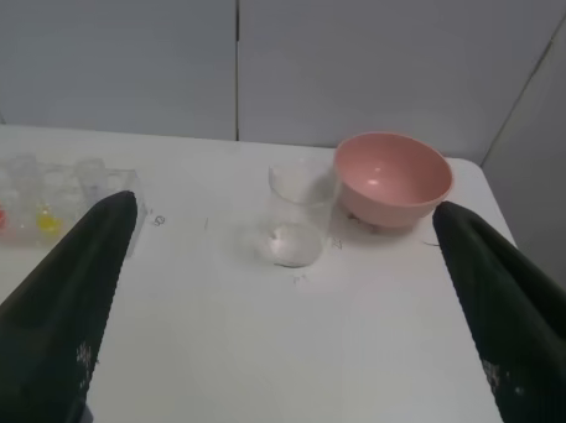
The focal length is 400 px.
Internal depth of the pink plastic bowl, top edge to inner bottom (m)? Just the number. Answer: 0.062
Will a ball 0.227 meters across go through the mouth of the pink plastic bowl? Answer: no
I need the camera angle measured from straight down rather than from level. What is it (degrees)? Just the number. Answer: 45
